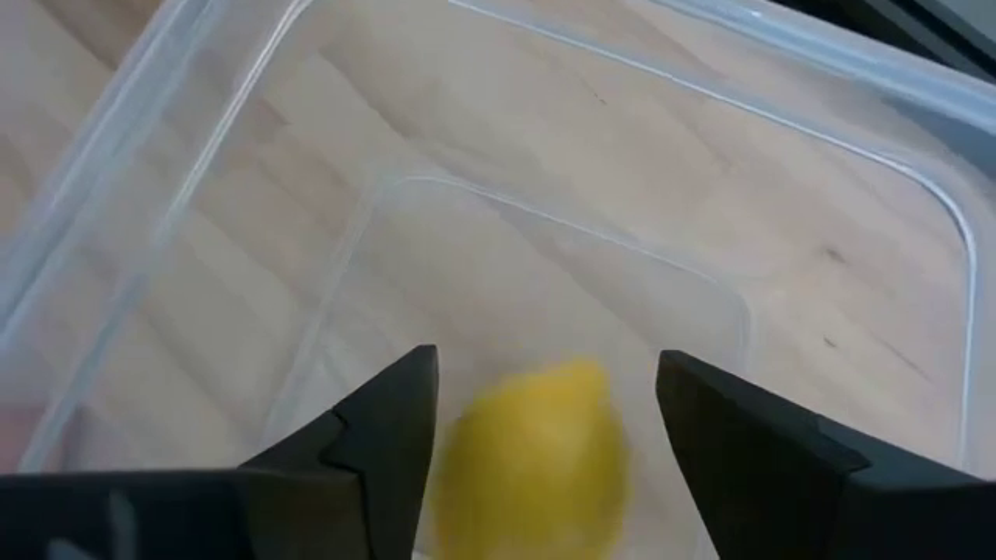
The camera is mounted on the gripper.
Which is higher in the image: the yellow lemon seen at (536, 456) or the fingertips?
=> the fingertips
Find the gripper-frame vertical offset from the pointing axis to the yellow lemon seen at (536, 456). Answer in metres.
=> 0.031 metres down
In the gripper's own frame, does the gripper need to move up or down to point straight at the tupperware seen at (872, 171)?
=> up
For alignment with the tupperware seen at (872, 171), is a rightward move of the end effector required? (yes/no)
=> yes
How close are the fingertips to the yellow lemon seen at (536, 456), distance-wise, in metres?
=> ~0.032 metres
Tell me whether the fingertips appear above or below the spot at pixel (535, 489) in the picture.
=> above
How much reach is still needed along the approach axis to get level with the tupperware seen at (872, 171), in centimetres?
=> ~8.1 centimetres
